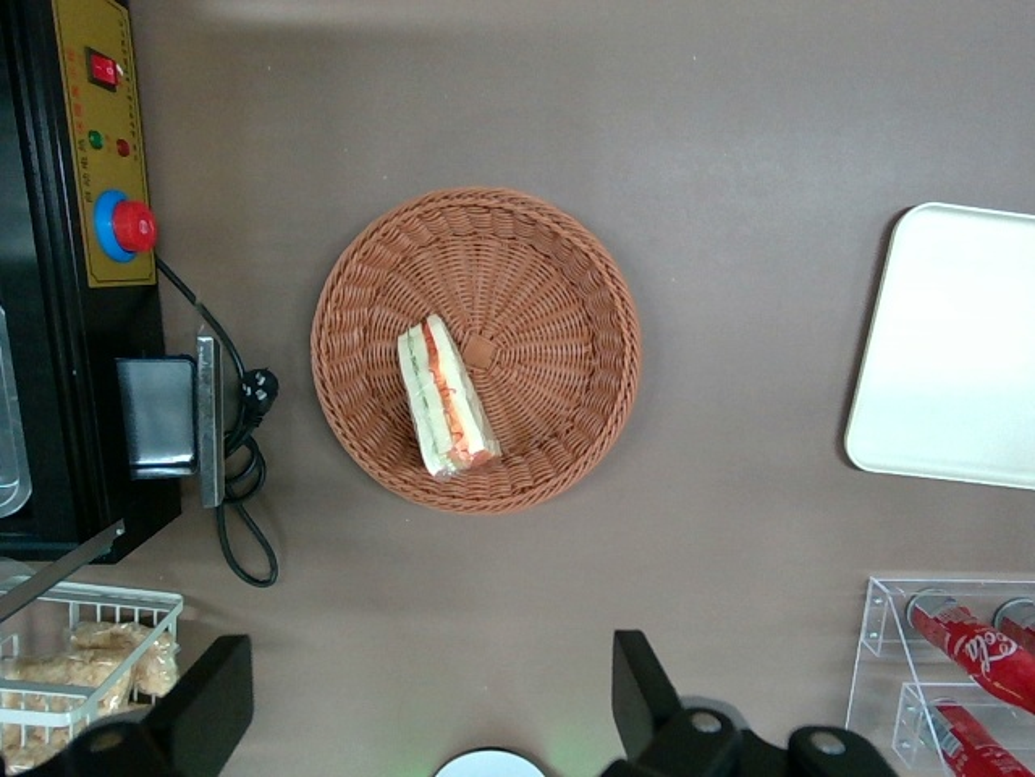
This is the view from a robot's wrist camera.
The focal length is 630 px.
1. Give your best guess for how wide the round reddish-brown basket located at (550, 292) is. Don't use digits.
twenty-nine centimetres
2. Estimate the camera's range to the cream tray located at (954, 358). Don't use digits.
sixty-two centimetres
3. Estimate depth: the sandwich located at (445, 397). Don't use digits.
fifty-two centimetres
